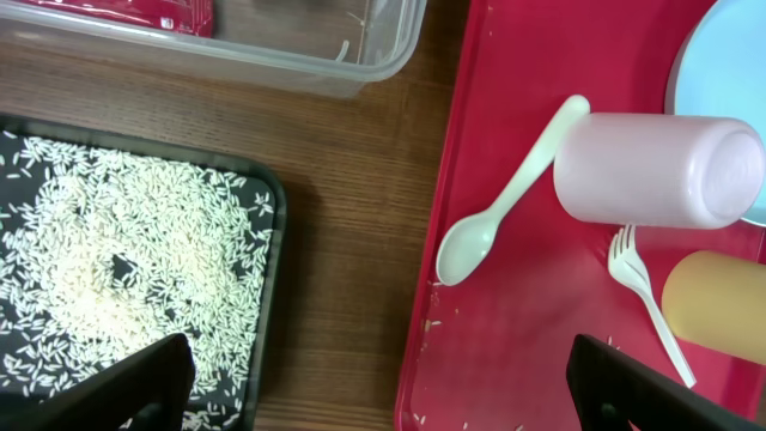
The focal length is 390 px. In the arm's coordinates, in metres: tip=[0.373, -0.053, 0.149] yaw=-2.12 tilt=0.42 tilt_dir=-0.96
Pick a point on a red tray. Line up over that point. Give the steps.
Red tray: at (548, 48)
Where the gripper would land: (338, 251)
Offset right in the picture: about 0.143 m
Offset up in the picture: about 0.139 m
Picture right, in the arm's axes = (cos(yaw), sin(yaw)) = (cos(-2.12), sin(-2.12)) = (-0.522, -0.853)
Picture up, in the arm's axes = (-sin(yaw), cos(yaw)) = (0.853, -0.522)
Move = offset right * picture right + offset up * picture up = 0.143 * (-0.522, -0.853) + 0.139 * (0.853, -0.522) = (0.044, -0.195) m
New position = tip + move = (0.373, -0.053) + (0.044, -0.195) = (0.417, -0.248) m
Length of the move = sqrt(0.044^2 + (-0.195)^2) = 0.200 m
Lined up before moving (within 0.02 m)? 0.200 >= 0.02, so no
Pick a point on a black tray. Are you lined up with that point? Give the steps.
Black tray: at (22, 126)
Where the gripper would land: (338, 251)
Offset right in the picture: about -0.173 m
Offset up in the picture: about 0.072 m
Picture right, in the arm's axes = (cos(yaw), sin(yaw)) = (cos(-2.12), sin(-2.12)) = (-0.522, -0.853)
Picture up, in the arm's axes = (-sin(yaw), cos(yaw)) = (0.853, -0.522)
Move = offset right * picture right + offset up * picture up = -0.173 * (-0.522, -0.853) + 0.072 * (0.853, -0.522) = (0.152, 0.110) m
New position = tip + move = (0.373, -0.053) + (0.152, 0.110) = (0.525, 0.057) m
Length of the move = sqrt(0.152^2 + 0.110^2) = 0.188 m
Lined up (within 0.02 m)? 0.188 >= 0.02, so no
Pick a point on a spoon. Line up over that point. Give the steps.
Spoon: at (469, 238)
Where the gripper would land: (338, 251)
Offset right in the picture: about 0.087 m
Offset up in the picture: about 0.009 m
Picture right, in the arm's axes = (cos(yaw), sin(yaw)) = (cos(-2.12), sin(-2.12)) = (-0.522, -0.853)
Picture up, in the arm's axes = (-sin(yaw), cos(yaw)) = (0.853, -0.522)
Move = offset right * picture right + offset up * picture up = 0.087 * (-0.522, -0.853) + 0.009 * (0.853, -0.522) = (-0.038, -0.079) m
New position = tip + move = (0.373, -0.053) + (-0.038, -0.079) = (0.335, -0.132) m
Length of the move = sqrt((-0.038)^2 + (-0.079)^2) = 0.088 m
Lined up before moving (within 0.02 m)? 0.088 >= 0.02, so no
